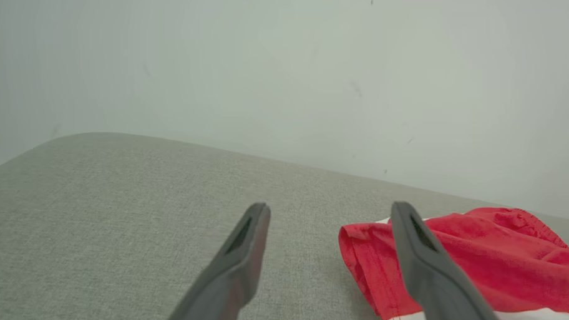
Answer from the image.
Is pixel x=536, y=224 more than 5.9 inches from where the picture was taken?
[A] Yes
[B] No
A

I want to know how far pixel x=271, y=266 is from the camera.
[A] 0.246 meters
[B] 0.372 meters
A

